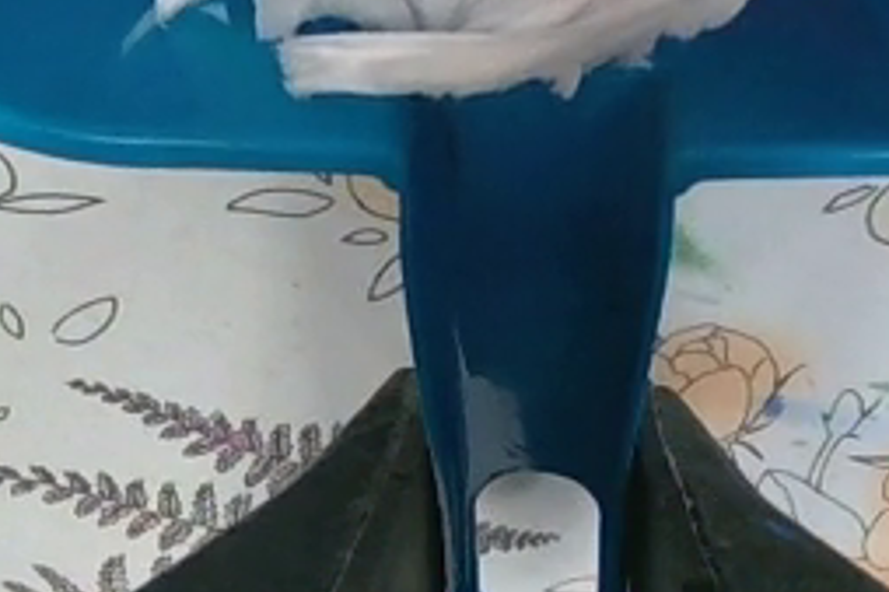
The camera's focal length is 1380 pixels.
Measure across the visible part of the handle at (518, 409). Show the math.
Actual span ≈ 1.9 cm
Endpoints: (425, 409), (642, 409)
Apparent span = 642 - 425 = 217 px
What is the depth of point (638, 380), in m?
0.12
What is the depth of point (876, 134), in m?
0.10
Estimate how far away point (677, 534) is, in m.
0.10
